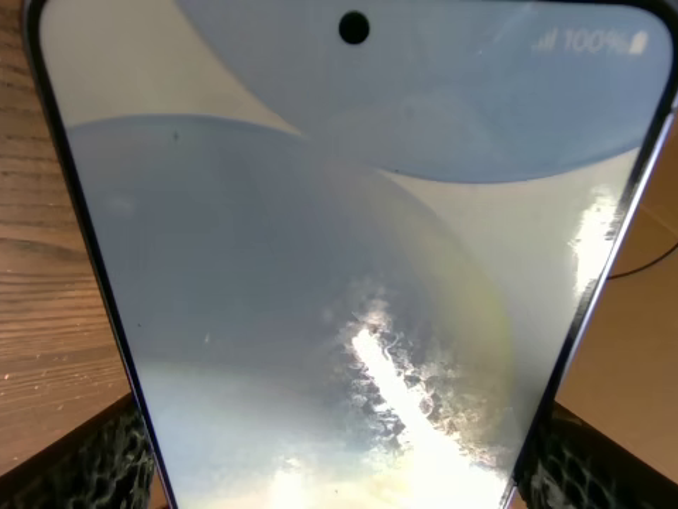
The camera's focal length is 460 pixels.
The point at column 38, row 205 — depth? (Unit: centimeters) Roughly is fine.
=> Depth: 15 centimeters.
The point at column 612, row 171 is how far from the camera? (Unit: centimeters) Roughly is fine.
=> It's roughly 6 centimeters from the lens.
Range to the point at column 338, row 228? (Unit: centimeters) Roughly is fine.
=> I'd say 6 centimeters.
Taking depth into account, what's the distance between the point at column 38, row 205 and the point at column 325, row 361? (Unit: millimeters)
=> About 127 millimeters, straight-line.
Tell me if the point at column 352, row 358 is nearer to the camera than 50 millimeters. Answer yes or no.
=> no
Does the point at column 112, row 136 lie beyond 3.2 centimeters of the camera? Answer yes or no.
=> yes
